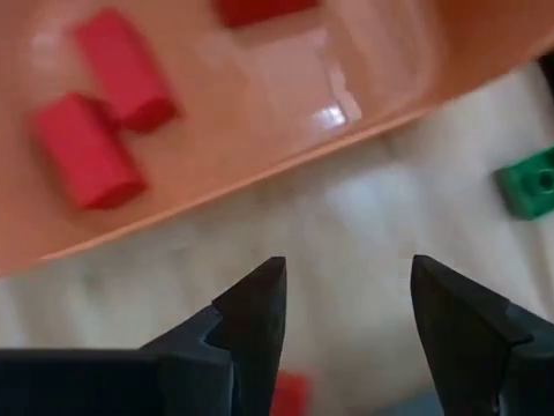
Operator: Which one, the green block @ (543, 184) or the red block @ (99, 175), is not the leftmost of the two?
Robot: the green block
Operator: Shifting my gaze from the red block @ (99, 175) to the green block @ (543, 184) in this shot, do my eyes move left or right?
Robot: right
